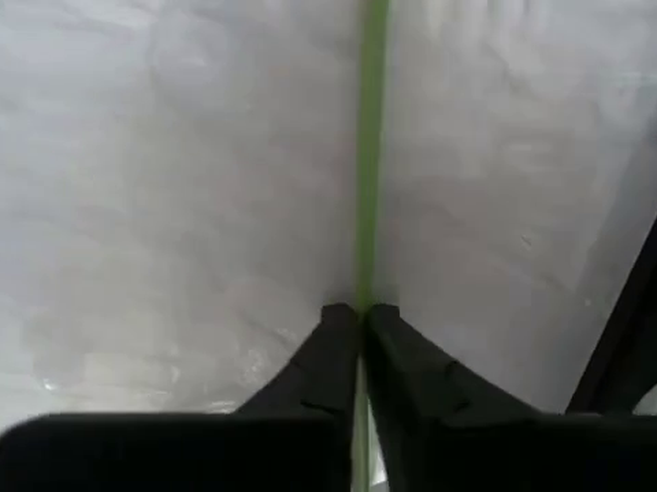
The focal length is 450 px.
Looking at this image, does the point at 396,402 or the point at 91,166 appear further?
the point at 91,166

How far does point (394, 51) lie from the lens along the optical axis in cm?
8.7

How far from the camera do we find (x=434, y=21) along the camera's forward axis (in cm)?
8.5

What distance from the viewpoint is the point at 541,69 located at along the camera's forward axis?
8.8cm

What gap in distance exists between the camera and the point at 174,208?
3.88 inches

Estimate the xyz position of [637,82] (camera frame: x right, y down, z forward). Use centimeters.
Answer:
(6.2, -3.3, 9.0)

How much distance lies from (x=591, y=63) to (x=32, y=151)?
0.117 m

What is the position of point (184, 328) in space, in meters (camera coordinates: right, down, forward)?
(-0.037, 0.021, 0.110)

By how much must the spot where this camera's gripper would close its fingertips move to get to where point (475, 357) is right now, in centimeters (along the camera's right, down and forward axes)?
(3.0, 1.0, 0.5)

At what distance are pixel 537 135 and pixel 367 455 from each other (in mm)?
84

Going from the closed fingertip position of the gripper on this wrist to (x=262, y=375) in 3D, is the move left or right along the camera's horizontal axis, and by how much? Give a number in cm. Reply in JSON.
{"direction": "left", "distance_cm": 2.5}

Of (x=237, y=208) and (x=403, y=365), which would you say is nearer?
(x=403, y=365)

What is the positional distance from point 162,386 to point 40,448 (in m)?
0.089

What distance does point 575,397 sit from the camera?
11.7 cm

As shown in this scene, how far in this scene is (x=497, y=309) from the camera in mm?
109

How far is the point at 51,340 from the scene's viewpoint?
11.2cm

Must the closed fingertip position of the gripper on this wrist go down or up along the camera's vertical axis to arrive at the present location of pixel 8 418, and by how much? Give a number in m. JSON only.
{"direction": "down", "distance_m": 0.030}

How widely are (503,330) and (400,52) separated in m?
0.070

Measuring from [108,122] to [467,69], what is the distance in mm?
74

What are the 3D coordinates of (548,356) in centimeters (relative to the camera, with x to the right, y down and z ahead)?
(5.6, 2.8, 11.4)

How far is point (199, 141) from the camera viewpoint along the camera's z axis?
0.093 m

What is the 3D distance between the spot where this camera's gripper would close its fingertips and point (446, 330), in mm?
22

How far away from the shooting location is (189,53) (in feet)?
0.283

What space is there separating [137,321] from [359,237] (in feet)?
0.195

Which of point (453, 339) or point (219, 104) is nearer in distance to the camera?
point (219, 104)
